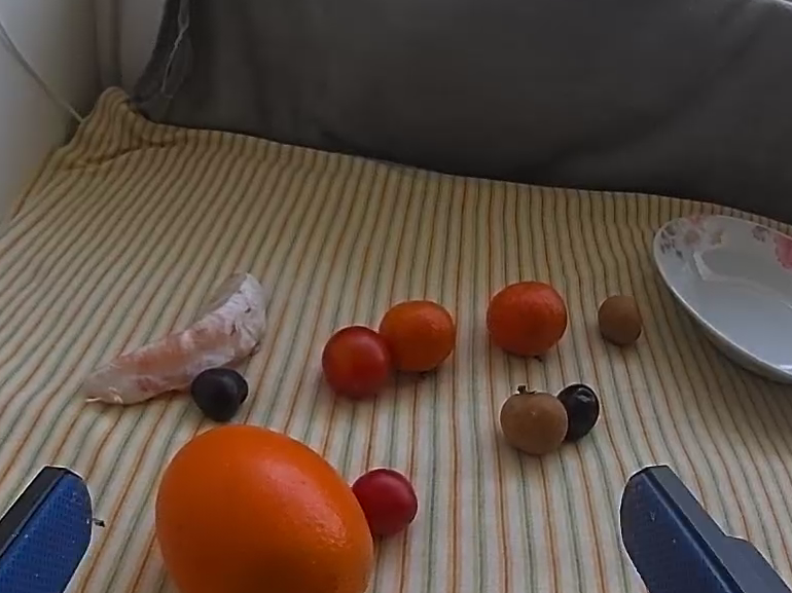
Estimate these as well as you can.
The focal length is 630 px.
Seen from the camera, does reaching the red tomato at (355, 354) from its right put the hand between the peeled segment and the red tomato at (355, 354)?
no

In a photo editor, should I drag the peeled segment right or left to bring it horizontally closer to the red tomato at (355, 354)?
right

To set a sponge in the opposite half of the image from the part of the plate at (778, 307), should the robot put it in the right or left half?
left

